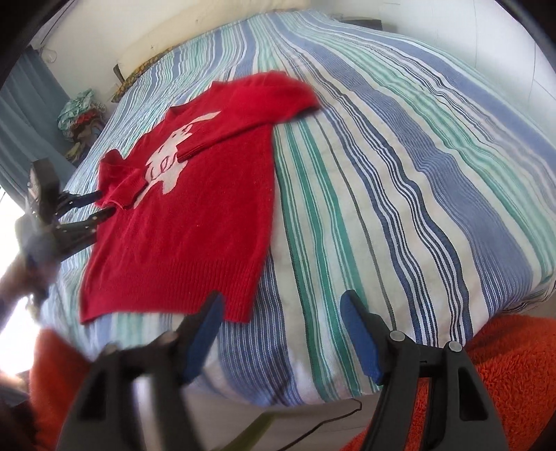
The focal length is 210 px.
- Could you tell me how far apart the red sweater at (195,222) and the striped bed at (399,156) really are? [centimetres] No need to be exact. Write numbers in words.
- Twenty-one centimetres
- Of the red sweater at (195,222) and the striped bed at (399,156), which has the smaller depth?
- The striped bed
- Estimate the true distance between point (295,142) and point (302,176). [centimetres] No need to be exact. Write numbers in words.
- Six centimetres
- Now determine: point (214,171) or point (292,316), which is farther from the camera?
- Point (214,171)
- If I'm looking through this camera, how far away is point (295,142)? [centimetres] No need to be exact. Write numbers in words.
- Twenty-two centimetres
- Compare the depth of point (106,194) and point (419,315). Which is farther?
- Point (106,194)
